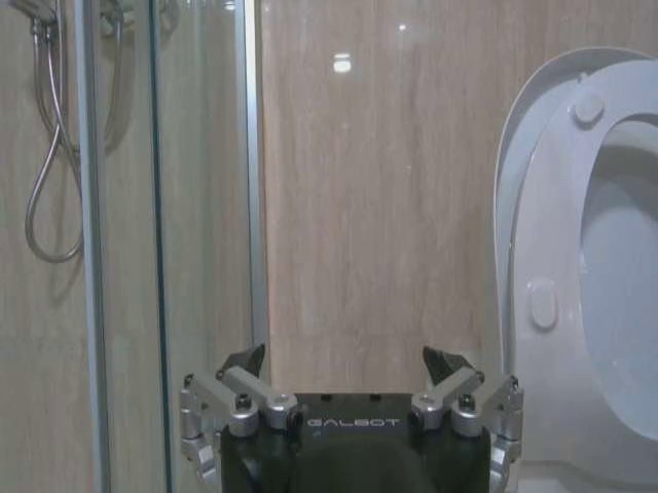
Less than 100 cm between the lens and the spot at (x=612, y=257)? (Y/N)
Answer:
Y
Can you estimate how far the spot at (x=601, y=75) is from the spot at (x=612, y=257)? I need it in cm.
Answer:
19 cm
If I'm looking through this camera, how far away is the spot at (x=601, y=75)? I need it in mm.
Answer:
418 mm
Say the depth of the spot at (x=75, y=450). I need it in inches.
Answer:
31 in
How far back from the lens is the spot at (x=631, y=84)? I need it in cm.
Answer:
42 cm
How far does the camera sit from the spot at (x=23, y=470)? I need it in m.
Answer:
0.80 m
